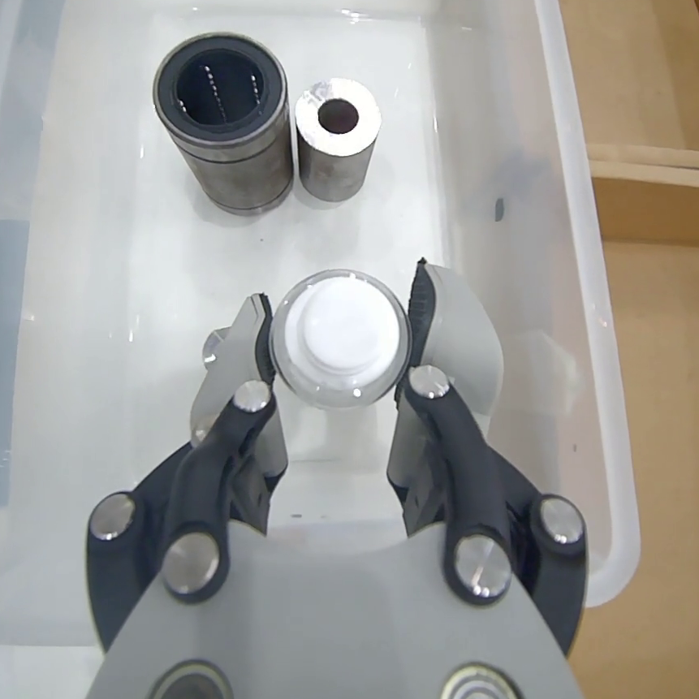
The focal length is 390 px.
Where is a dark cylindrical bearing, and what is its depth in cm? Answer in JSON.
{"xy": [222, 90], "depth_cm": 17.3}
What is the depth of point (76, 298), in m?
0.17
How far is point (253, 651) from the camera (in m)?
0.05
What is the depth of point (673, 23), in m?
0.26
